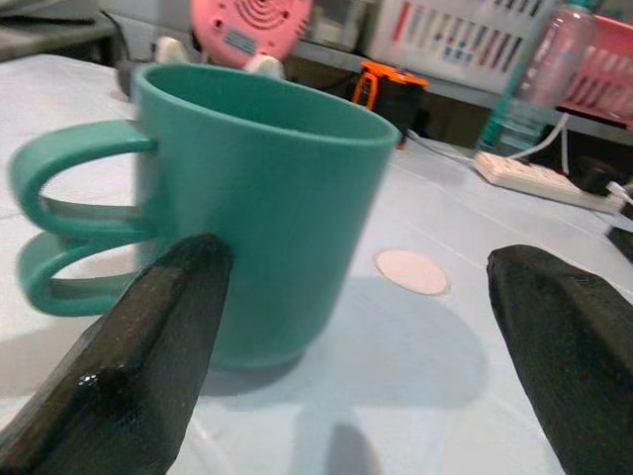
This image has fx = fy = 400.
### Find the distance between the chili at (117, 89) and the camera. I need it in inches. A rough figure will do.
No chili visible

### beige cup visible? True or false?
False

